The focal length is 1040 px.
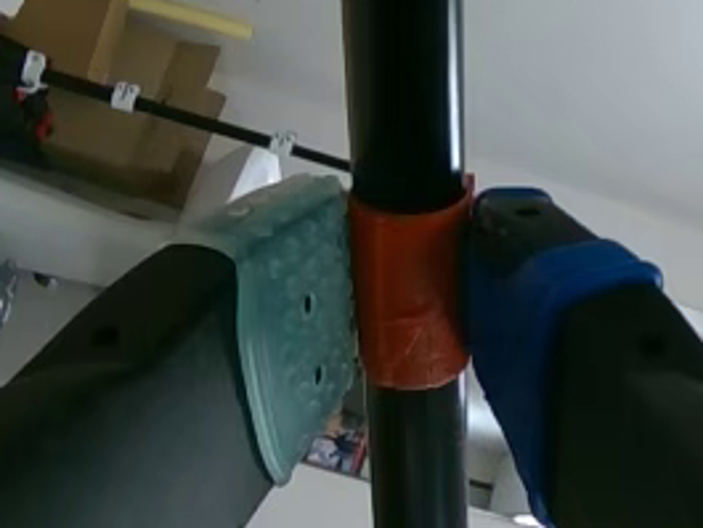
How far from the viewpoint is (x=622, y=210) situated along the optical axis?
254.0 cm

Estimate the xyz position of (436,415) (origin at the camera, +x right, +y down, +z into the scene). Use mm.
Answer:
(10, 18, 127)

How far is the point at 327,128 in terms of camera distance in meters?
2.480

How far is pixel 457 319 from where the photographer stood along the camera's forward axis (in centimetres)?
12.1

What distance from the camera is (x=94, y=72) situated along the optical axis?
2.173 metres

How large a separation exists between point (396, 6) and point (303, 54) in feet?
7.313

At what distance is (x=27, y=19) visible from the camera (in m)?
2.116

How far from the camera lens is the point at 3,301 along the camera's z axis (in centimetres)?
220.4

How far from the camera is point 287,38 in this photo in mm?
2242

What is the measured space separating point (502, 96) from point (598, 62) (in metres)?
0.289

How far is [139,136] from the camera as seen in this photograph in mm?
2301

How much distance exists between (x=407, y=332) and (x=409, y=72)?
31 millimetres

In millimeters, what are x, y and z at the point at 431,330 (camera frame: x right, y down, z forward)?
(9, 8, 121)

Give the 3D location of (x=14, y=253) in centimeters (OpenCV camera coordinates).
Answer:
(-66.7, -2.6, 220.7)

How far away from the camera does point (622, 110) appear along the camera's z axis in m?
2.120
